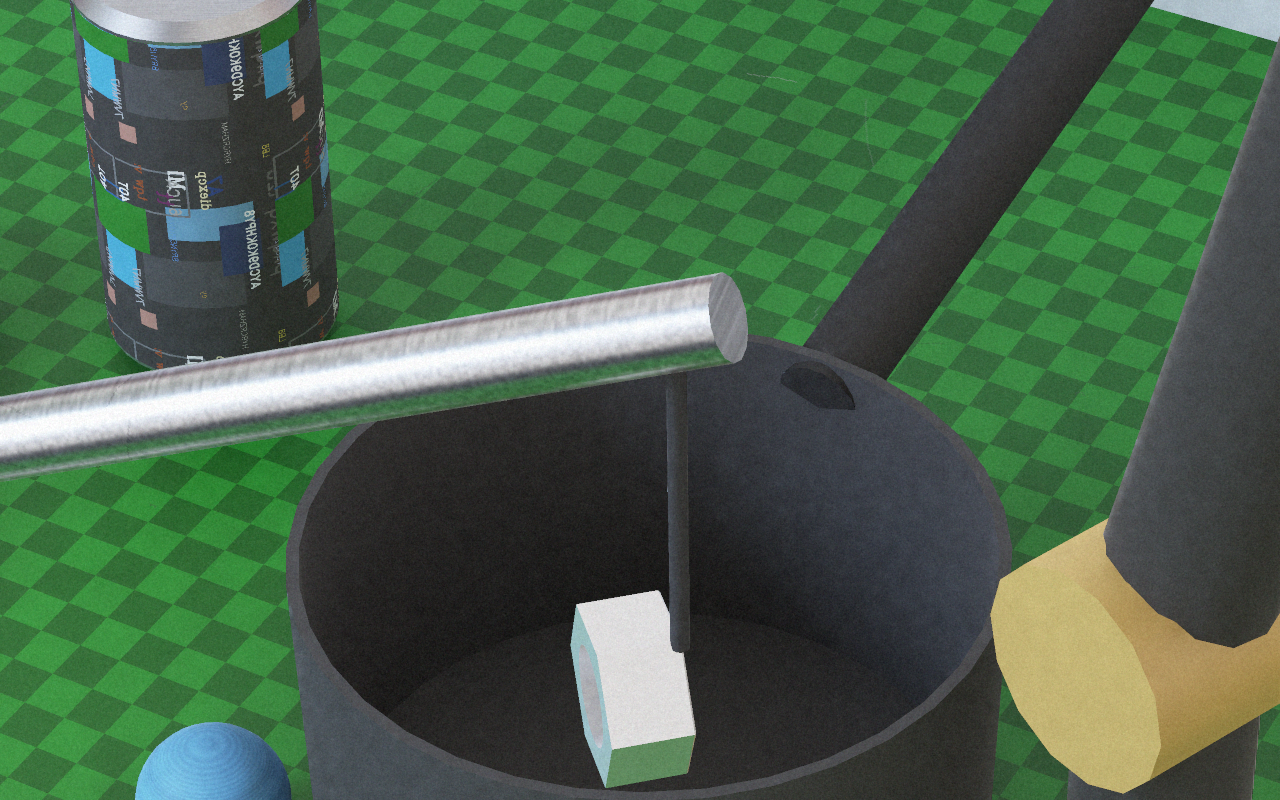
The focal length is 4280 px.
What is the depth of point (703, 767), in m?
1.07
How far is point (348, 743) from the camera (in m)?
0.97
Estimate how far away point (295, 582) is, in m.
0.99
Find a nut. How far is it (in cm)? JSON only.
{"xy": [632, 689], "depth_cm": 66.7}
